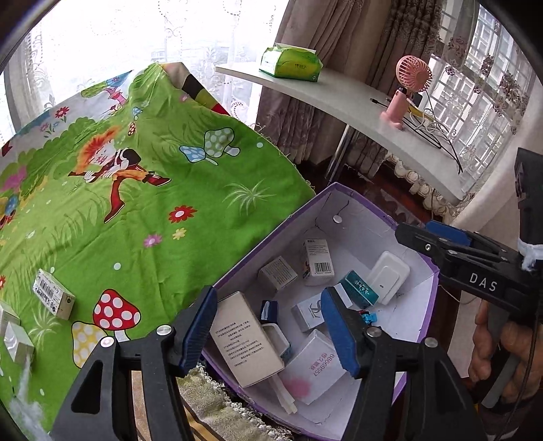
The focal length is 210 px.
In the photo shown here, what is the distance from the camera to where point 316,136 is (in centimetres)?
109.5

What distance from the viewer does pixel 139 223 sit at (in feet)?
0.762

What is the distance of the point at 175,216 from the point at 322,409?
0.343 metres

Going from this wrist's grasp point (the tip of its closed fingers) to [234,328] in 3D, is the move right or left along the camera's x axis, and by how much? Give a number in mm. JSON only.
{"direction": "left", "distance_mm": 34}

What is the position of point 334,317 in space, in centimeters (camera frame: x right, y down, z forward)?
(3.3, 4.0, 9.3)

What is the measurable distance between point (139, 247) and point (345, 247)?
34.7 cm

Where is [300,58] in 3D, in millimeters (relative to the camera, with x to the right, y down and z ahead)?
(80, -428, 370)

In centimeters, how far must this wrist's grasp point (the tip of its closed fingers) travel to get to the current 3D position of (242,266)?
9.9

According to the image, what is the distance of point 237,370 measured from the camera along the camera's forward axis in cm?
17.7

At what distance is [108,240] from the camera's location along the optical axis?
0.211 m

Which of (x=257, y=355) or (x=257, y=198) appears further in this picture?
(x=257, y=198)

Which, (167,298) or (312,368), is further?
(312,368)

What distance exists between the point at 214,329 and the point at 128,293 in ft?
0.335

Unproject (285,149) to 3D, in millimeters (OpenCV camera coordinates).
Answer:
(98, -463, 1065)

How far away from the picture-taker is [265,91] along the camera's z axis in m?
0.731

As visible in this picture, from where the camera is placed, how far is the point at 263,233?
0.250m

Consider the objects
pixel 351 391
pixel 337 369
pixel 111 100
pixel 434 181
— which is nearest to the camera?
pixel 337 369

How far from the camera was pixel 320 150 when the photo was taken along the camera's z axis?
1.153m

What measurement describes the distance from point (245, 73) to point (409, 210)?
4.987ft

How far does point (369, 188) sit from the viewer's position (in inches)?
58.26

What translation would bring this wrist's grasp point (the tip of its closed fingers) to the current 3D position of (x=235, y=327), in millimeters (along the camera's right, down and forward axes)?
(-32, 60, 67)

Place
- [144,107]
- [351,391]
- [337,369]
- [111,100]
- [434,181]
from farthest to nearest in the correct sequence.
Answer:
[111,100]
[144,107]
[434,181]
[351,391]
[337,369]

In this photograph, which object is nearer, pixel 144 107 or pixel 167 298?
pixel 167 298

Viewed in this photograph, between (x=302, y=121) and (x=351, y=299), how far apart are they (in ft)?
3.054

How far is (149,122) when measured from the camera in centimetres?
28.8

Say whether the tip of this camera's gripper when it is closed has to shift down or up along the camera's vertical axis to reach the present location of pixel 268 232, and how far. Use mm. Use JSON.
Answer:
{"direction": "up", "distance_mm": 37}

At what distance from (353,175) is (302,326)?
148.6 centimetres
